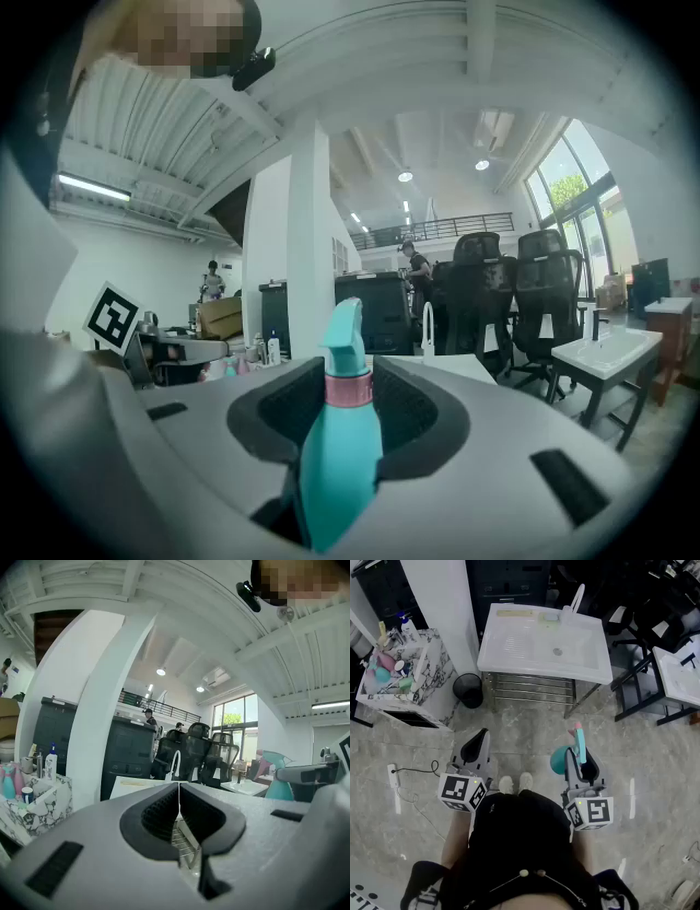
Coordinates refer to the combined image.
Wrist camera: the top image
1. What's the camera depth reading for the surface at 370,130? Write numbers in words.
Three hundred fifty-one centimetres.
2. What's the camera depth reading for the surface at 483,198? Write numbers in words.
Four hundred forty-four centimetres.
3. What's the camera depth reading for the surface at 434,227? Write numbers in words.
Five hundred twenty-six centimetres.
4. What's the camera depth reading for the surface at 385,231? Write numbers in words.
Five hundred eighty-nine centimetres.
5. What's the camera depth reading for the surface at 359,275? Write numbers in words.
One hundred seven centimetres.
